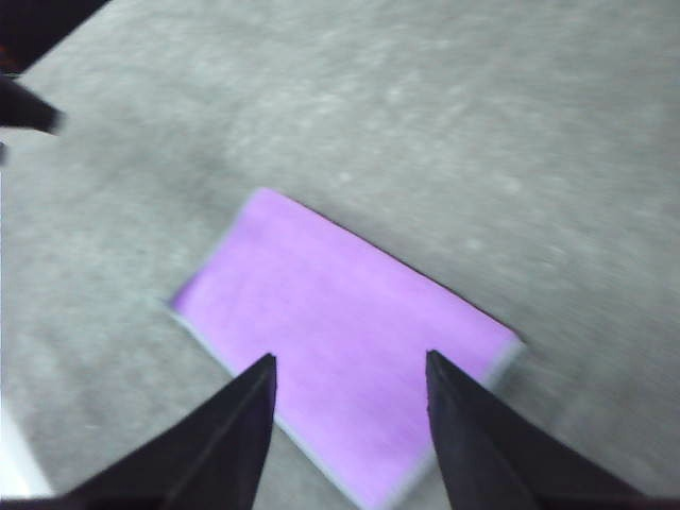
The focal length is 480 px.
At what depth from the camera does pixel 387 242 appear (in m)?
0.344

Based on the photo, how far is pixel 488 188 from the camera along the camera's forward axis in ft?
1.113

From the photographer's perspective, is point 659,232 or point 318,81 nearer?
point 659,232

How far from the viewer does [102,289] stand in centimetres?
41.0

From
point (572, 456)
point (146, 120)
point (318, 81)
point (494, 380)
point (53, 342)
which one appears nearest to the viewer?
point (572, 456)

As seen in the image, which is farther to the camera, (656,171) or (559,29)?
(559,29)

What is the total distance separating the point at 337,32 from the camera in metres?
0.501

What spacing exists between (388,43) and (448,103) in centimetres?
11.4

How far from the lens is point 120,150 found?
0.514m

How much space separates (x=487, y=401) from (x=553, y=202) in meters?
0.253

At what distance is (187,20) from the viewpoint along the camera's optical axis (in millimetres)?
626

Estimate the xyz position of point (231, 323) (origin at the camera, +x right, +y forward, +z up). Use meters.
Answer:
(-0.083, 0.338, -0.049)

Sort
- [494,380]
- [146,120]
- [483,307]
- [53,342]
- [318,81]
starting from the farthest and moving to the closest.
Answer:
[146,120] → [318,81] → [53,342] → [483,307] → [494,380]

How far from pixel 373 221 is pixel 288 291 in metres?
0.082

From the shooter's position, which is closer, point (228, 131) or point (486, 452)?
point (486, 452)

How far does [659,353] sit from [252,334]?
24.0 cm

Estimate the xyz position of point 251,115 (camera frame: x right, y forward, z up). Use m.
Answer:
(-0.096, 0.474, 0.136)

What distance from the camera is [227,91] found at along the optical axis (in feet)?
1.667

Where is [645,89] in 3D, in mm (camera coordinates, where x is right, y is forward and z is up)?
(209, 340, 116)

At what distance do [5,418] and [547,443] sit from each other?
1.387ft

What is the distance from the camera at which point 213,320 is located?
1.132 ft

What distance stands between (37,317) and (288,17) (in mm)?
402

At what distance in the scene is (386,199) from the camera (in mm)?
364
